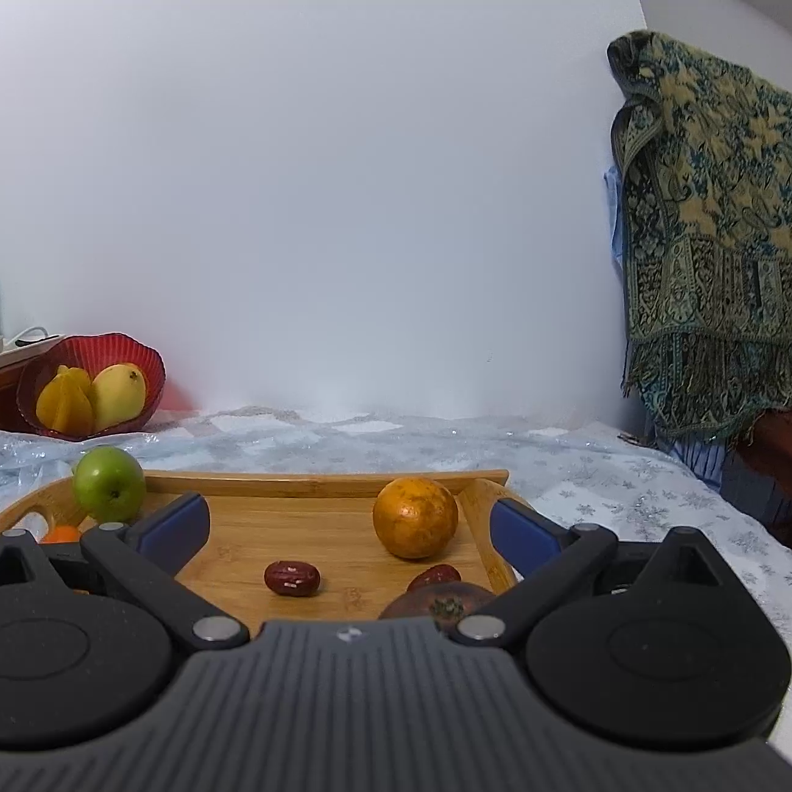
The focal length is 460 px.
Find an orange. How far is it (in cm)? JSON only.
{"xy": [415, 515], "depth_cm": 25.6}
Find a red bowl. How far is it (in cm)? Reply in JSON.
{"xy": [90, 353], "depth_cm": 62.3}
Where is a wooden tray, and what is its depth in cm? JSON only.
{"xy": [263, 518], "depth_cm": 32.4}
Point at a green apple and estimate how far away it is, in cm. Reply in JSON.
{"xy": [107, 479], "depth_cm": 28.7}
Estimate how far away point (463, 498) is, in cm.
34.3
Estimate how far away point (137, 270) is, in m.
0.66
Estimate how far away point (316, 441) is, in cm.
51.4
